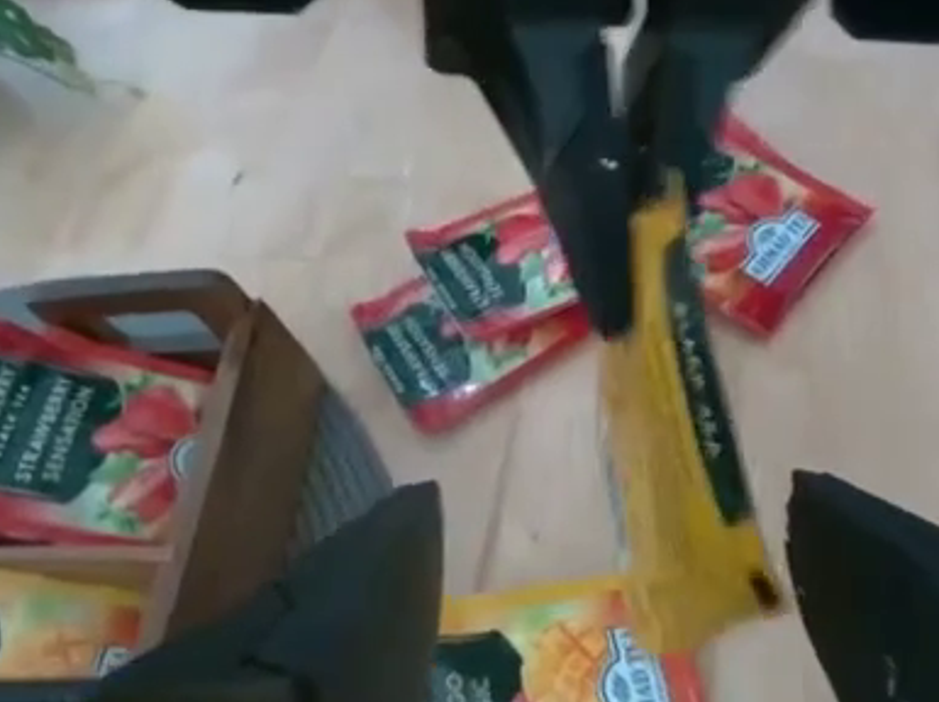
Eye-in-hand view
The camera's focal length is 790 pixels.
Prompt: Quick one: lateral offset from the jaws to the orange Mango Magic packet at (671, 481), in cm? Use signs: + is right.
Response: 1.1

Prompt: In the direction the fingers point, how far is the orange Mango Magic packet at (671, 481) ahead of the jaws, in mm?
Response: 10

